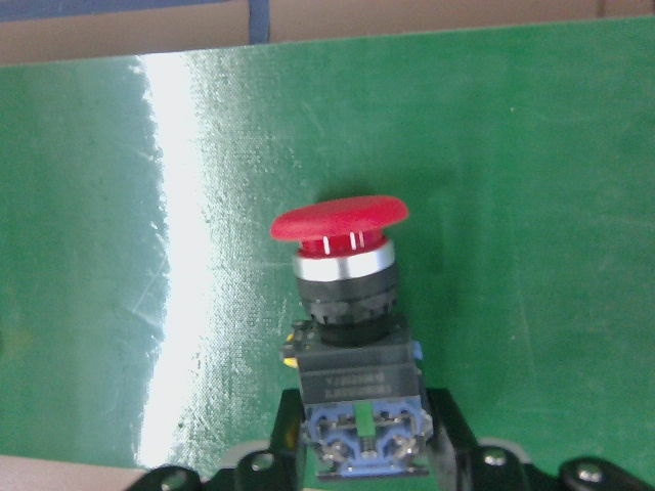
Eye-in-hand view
How far away from the viewer does pixel (19, 140) sit (cm)? Leave out the unit. 17
How far into the scene is pixel (26, 19), counting from the camera (cm)? Leave out the unit. 23
Give me the depth of pixel (318, 72). (Unit: cm) Leave out the unit. 14
Determine whether pixel (157, 187) is positioned at a distance of less than 26cm from the camera. (yes/no) Yes.
Any idea how far pixel (19, 140) is from pixel (318, 72) (cm)? Leave out the unit. 11
Work out how far pixel (378, 55) is from pixel (517, 392). (Unit: cm) Leave out the unit. 11
From where this photo was taken, how far away is pixel (378, 55) (cm)? Leave out the unit. 14
What depth does the camera see pixel (517, 392) at (cm)? Leave out the unit. 15
